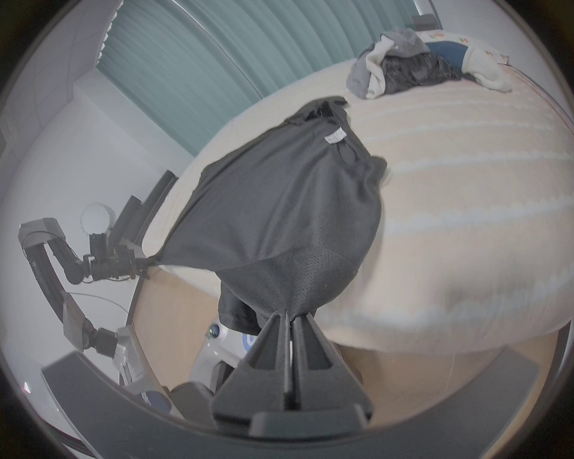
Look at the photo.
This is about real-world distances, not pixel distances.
point (x=273, y=187) to point (x=264, y=133) dist - 27cm
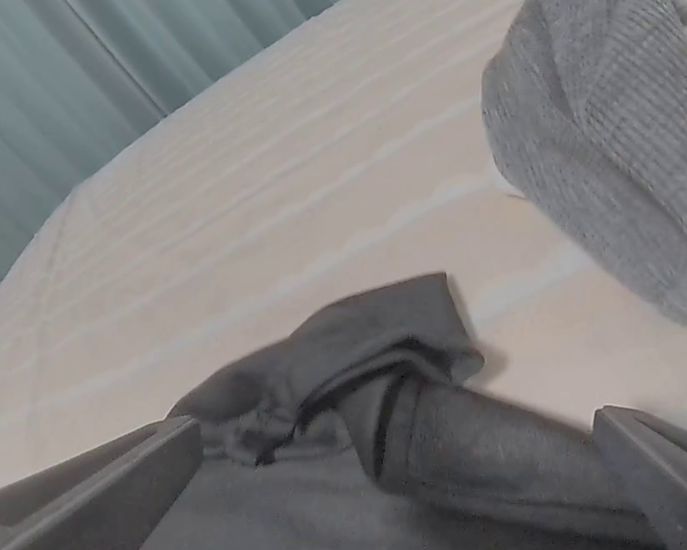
point (x=136, y=150) to point (x=448, y=189) dist - 101cm
